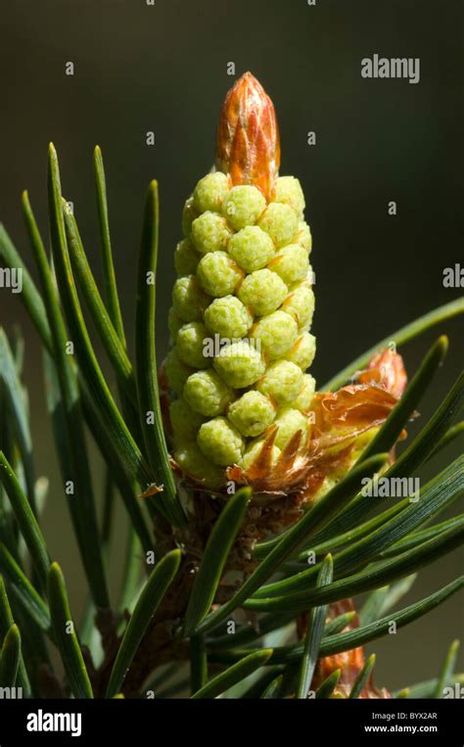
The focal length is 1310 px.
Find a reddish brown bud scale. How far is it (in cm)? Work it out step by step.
Position in the image: (249, 136)
Edges: (244, 74), (267, 200)
Apparent span = √((267 − 244)² + (200 − 74)²) = 128 px
True span ≈ 1.3 cm
Depth = focal length × true span / apparent span = 1310 × 1.3 / 128 = 13.3 cm
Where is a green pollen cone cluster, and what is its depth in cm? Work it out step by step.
Position in the image: (238, 324)
Edges: (220, 486), (253, 186)
Apparent span = √((253 − 220)² + (486 − 186)²) = 302 px
True span ≈ 3.0 cm
Depth = focal length × true span / apparent span = 1310 × 3.0 / 302 = 13.0 cm
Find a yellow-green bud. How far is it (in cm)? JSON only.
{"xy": [192, 345], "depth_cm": 12.8}
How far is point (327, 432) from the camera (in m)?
0.132
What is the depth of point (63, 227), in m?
0.121
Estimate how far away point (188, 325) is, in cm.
12.9
